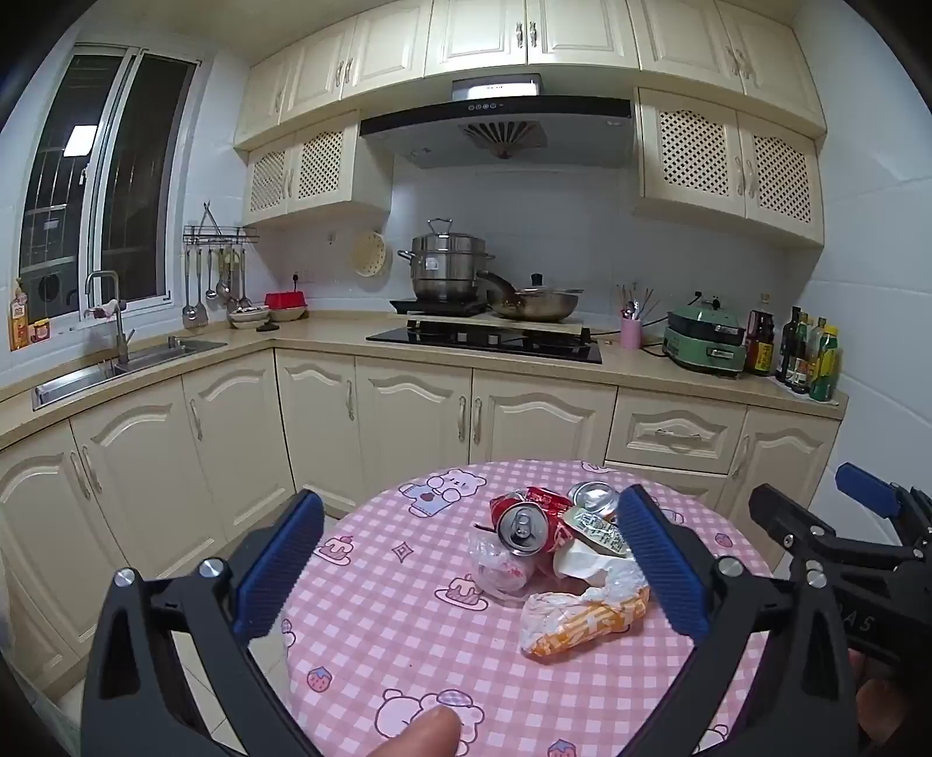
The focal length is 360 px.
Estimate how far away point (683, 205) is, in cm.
92.1
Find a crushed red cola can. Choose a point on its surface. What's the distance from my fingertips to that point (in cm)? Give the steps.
Where the fingertips would meet: pixel (469, 483), depth ~ 13.1 cm
Crushed red cola can: pixel (525, 516), depth ~ 32.0 cm
Ahead = object depth - fingertip depth = 32.0 - 13.1 = 18.9 cm
Right of the fingertips ~ 5.2 cm
Down from the fingertips ~ 8.3 cm
Distance = sqrt(ahead**2 + right**2 + down**2) = sqrt(18.9**2 + 5.2**2 + 8.3**2) = 21.3 cm
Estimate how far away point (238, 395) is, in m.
1.101
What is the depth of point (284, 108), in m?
1.087
